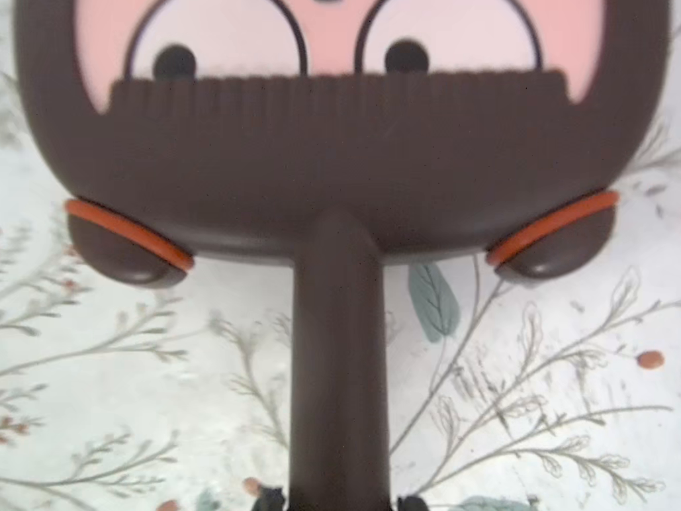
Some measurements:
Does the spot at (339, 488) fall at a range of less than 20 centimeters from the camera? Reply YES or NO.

YES.

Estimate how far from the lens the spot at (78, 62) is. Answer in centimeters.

9.1 centimeters.

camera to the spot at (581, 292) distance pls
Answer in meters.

0.136 meters.

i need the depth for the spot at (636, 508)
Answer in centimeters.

13.9 centimeters.

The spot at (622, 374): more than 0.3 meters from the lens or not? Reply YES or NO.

NO.

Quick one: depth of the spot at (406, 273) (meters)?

0.138 meters.

